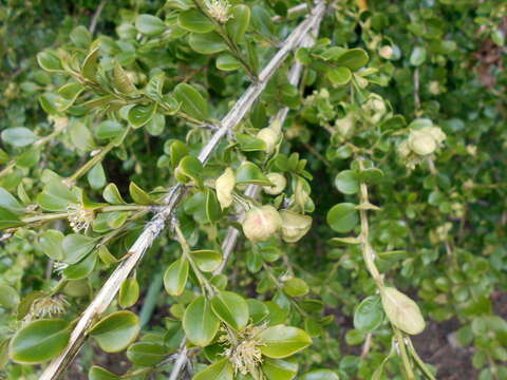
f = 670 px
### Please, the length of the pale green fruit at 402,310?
0.016 m

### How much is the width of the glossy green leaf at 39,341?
0.009 m

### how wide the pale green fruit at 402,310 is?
0.008 m

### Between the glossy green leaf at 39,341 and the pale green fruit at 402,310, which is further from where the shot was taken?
the pale green fruit

